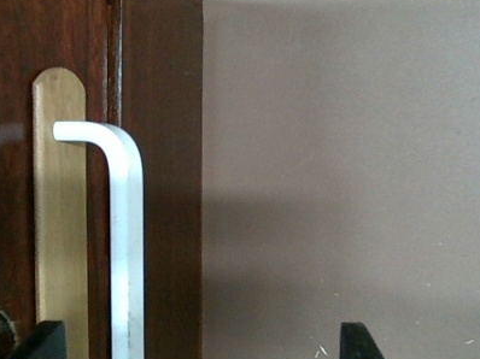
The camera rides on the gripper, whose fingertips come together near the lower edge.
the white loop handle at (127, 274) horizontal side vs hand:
Left.
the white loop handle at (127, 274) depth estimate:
17 cm.
